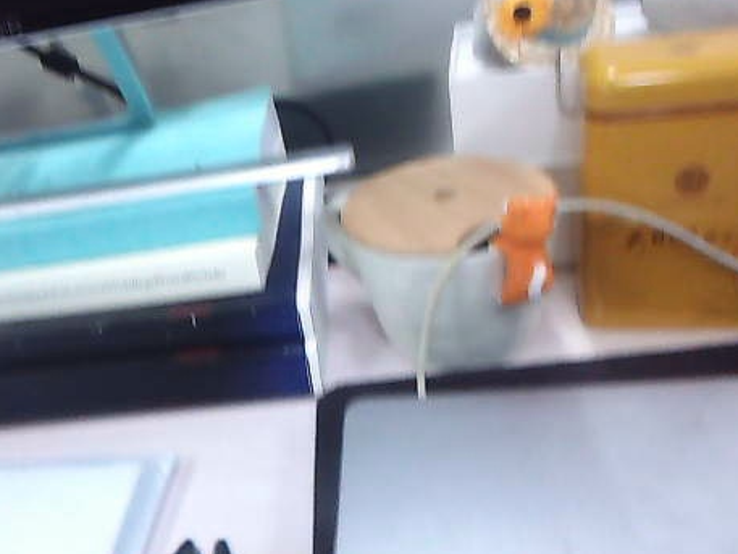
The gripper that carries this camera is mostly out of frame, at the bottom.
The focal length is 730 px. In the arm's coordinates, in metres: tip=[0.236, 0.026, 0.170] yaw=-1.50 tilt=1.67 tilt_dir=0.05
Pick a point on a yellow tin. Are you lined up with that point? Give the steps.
Yellow tin: pixel (682, 176)
Spot straight below the gripper: below the picture
Error right in the picture ≈ 0.174 m
Error up in the picture ≈ 0.246 m
Picture right, in the arm's axes = (cos(yaw), sin(yaw)) = (cos(-1.50), sin(-1.50)) = (0.071, -0.997)
Picture up, in the arm's axes = (-sin(yaw), cos(yaw)) = (0.997, 0.071)
Move = error right × picture right + error up × picture up = 0.174 × (0.071, -0.997) + 0.246 × (0.997, 0.071) = (0.258, -0.156) m
Target = tip + move = (0.236, 0.026) + (0.258, -0.156) = (0.494, -0.130) m
Length of the move = √(0.258² + (-0.156)²) = 0.301 m
Lined up (within 0.02 m)? 0.301 ≥ 0.02, so no
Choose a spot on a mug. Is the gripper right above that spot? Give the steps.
Mug: pixel (440, 259)
Spot straight below the gripper: below the picture
Error right in the picture ≈ 0.062 m
Error up in the picture ≈ 0.223 m
Picture right, in the arm's axes = (cos(yaw), sin(yaw)) = (cos(-1.50), sin(-1.50)) = (0.071, -0.997)
Picture up, in the arm's axes = (-sin(yaw), cos(yaw)) = (0.997, 0.071)
Move = error right × picture right + error up × picture up = 0.062 × (0.071, -0.997) + 0.223 × (0.997, 0.071) = (0.227, -0.046) m
Target = tip + move = (0.236, 0.026) + (0.227, -0.046) = (0.463, -0.020) m
Length of the move = √(0.227² + (-0.046)²) = 0.232 m
Lined up (within 0.02 m)? 0.232 ≥ 0.02, so no
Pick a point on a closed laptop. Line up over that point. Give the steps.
Closed laptop: pixel (561, 517)
Spot straight below the gripper: below the picture
Error right in the picture ≈ 0.080 m
Error up in the picture ≈ 0.120 m
Picture right, in the arm's axes = (cos(yaw), sin(yaw)) = (cos(-1.50), sin(-1.50)) = (0.071, -0.997)
Picture up, in the arm's axes = (-sin(yaw), cos(yaw)) = (0.997, 0.071)
Move = error right × picture right + error up × picture up = 0.080 × (0.071, -0.997) + 0.120 × (0.997, 0.071) = (0.125, -0.071) m
Target = tip + move = (0.236, 0.026) + (0.125, -0.071) = (0.361, -0.045) m
Length of the move = √(0.125² + (-0.071)²) = 0.144 m
Lined up to begin with (within 0.02 m)? 0.144 ≥ 0.02, so no
